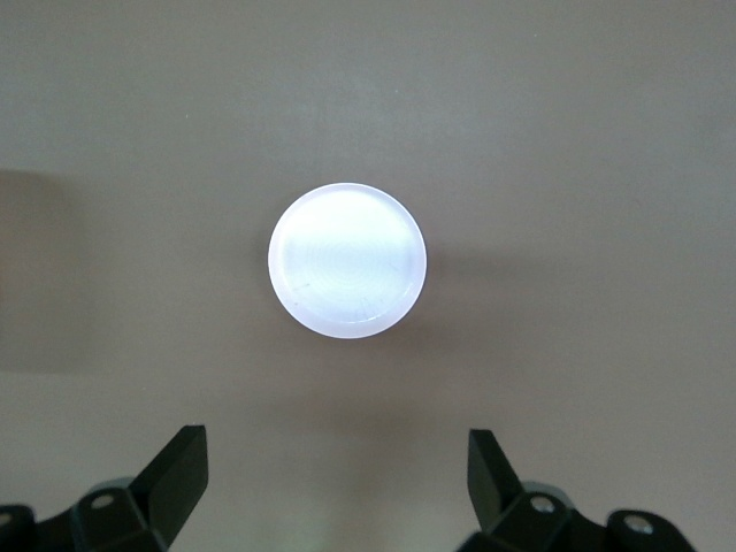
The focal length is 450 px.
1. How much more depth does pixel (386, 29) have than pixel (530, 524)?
Around 38.4 centimetres
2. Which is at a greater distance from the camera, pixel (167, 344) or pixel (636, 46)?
Pixel (167, 344)
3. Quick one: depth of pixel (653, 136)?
Around 49.8 centimetres
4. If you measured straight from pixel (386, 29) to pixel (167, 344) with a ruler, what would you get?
Around 46.0 centimetres
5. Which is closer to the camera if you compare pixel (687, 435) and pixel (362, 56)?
Pixel (362, 56)
